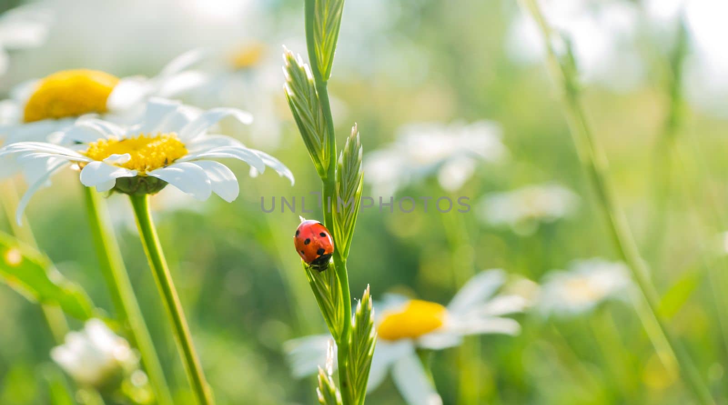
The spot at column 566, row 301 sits 25.2 centimetres from the camera.
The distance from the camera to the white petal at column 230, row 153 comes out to 11.2 centimetres.
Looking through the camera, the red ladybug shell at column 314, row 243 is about 11.0 centimetres away.
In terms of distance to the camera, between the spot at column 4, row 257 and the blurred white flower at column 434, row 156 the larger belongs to the blurred white flower at column 434, row 156.
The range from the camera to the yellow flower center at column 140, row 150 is 11.8 centimetres.
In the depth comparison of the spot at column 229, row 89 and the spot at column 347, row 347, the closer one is the spot at column 347, row 347.
